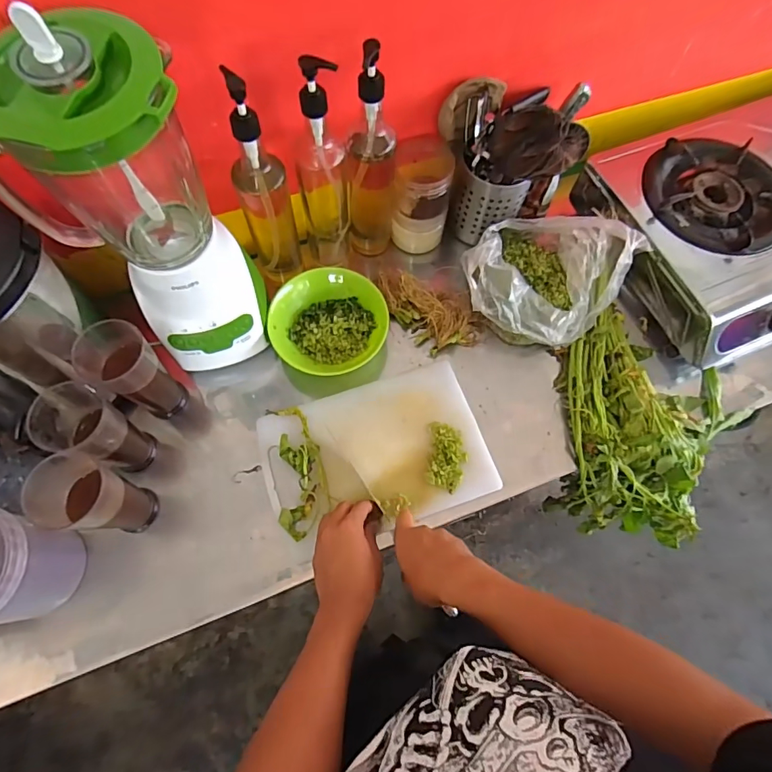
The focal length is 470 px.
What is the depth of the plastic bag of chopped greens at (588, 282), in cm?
68.1
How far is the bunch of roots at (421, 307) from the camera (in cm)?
72.8
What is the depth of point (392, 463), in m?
0.645
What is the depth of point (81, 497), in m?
0.533
